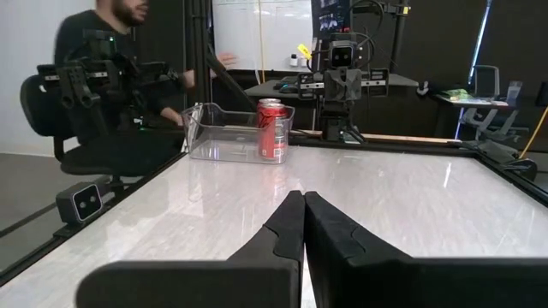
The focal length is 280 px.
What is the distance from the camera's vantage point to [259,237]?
0.069m

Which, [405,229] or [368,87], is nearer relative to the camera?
[405,229]

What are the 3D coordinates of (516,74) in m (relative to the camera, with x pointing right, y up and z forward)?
(2.351, 0.795, 2.731)

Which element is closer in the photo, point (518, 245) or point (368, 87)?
point (518, 245)

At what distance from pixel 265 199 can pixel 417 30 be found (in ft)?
10.004

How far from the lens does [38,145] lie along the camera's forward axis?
2.794 m

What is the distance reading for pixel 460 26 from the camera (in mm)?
2801

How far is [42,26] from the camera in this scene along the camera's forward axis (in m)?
2.433

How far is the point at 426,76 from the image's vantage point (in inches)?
115.46

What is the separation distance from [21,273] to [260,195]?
12.93 inches

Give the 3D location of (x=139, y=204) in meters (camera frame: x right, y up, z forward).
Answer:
(-0.230, -0.083, 0.464)

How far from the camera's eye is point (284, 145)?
64.2 cm

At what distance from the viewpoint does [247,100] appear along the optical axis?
75.8 centimetres

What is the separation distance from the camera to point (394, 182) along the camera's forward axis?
56.9 centimetres

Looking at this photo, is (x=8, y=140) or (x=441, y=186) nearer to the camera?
(x=441, y=186)

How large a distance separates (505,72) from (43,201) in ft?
14.042

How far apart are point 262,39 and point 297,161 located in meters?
2.630
